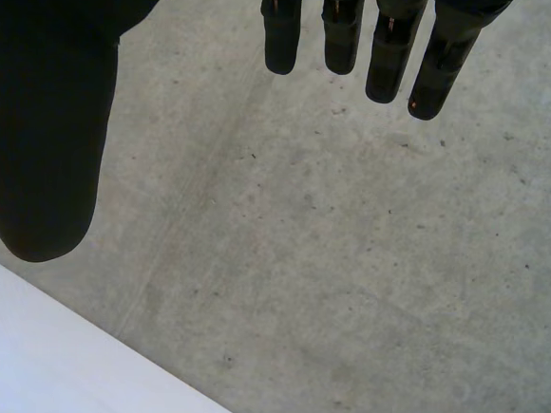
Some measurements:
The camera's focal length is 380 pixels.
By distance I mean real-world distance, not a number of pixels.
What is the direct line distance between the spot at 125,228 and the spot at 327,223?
38.4 centimetres

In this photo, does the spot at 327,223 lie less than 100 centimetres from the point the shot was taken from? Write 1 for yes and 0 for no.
1

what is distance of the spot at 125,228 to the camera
71.6 centimetres

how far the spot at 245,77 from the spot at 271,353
51.1 centimetres

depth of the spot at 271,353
66.4 centimetres

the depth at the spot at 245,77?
70.9 centimetres

